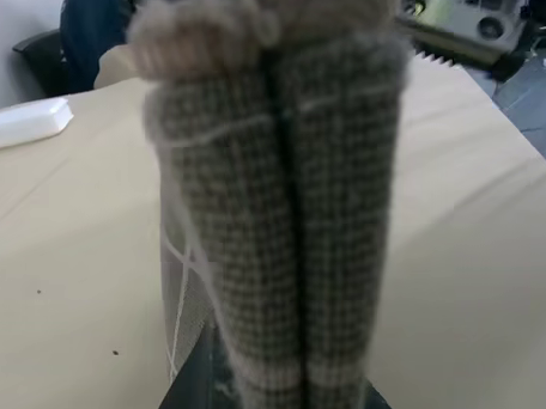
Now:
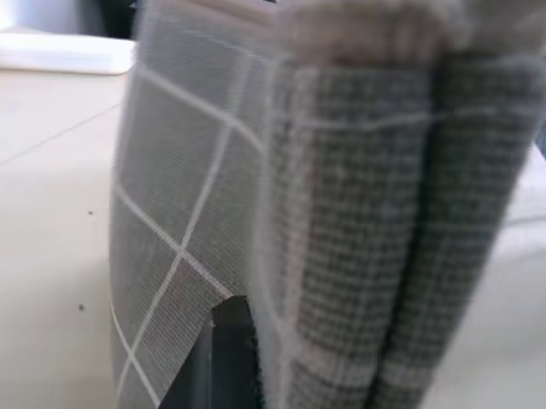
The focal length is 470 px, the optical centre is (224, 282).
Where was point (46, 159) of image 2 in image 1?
out of view
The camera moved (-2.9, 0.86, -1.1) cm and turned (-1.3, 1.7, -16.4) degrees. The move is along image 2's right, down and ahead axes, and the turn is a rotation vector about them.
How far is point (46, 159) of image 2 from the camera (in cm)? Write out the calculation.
In image 1: out of view, so can't triangulate
Depth ≈ 35.4 cm
